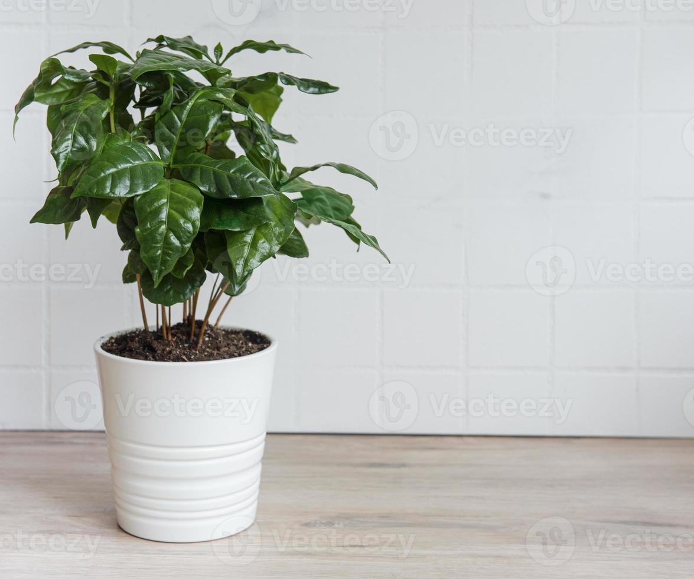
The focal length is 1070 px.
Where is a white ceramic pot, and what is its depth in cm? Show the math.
Position in the image: (186, 443)
Opposite edges: (183, 540), (190, 361)
Span in the image = √((190 - 183)² + (540 - 361)²) = 179 px
Real span ≈ 13.2 cm
Depth = focal length × real span / span in the image = 1070 × 13.2 / 179 = 78.9 cm
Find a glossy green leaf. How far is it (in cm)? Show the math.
Position in the image: (273, 80)
Opposite edges: (220, 82), (338, 87)
Span in the image = √((338 - 220)² + (87 - 82)²) = 118 px
Real span ≈ 8.7 cm
Depth = focal length × real span / span in the image = 1070 × 8.7 / 118 = 78.9 cm
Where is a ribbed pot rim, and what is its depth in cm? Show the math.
Position in the image: (186, 364)
Opposite edges: (96, 352), (276, 349)
Span in the image = √((276 - 96)² + (352 - 349)²) = 180 px
Real span ≈ 13.3 cm
Depth = focal length × real span / span in the image = 1070 × 13.3 / 180 = 79.1 cm
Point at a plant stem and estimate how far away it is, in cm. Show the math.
Position in the image: (209, 313)
Opposite edges: (195, 348), (225, 282)
Span in the image = √((225 - 195)² + (348 - 282)²) = 72 px
Real span ≈ 5.5 cm
Depth = focal length × real span / span in the image = 1070 × 5.5 / 72 = 81.7 cm
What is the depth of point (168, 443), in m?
0.778
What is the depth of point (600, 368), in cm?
102.4
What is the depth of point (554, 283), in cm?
101.5
